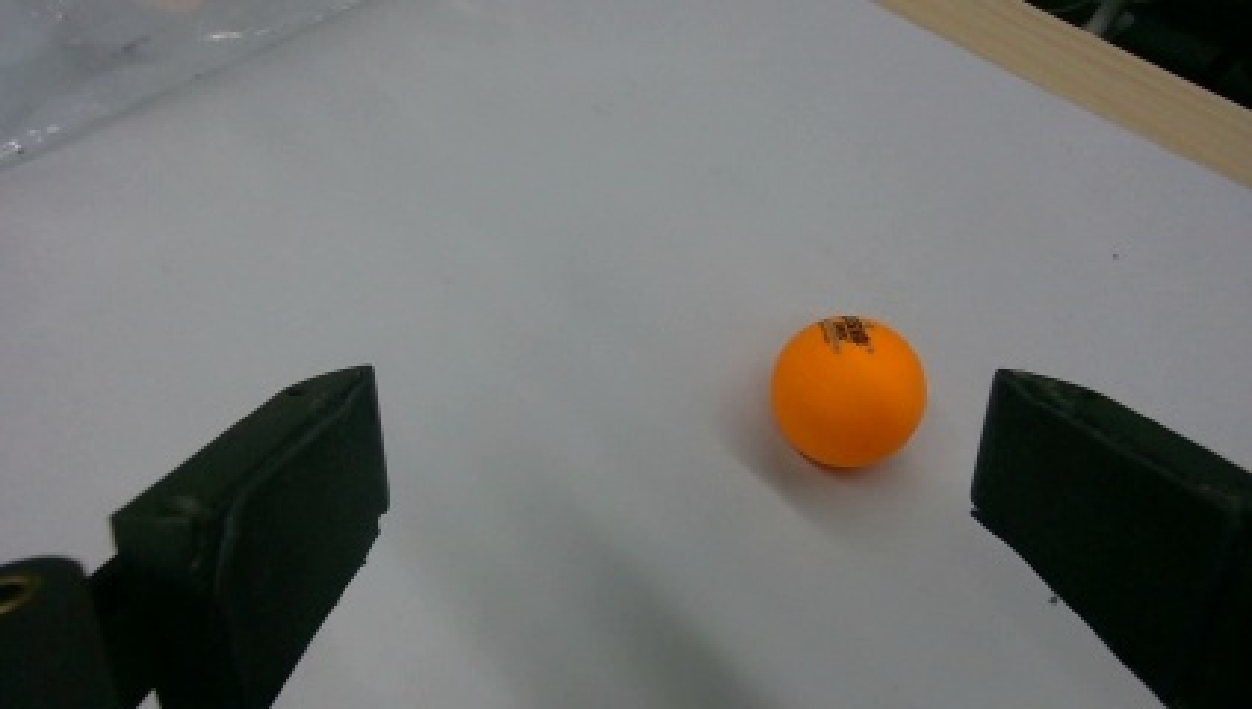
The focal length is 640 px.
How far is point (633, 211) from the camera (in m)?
0.226
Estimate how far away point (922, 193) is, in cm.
23.5
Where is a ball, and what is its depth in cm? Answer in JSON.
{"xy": [848, 391], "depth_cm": 15.5}
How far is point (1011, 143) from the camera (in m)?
0.250
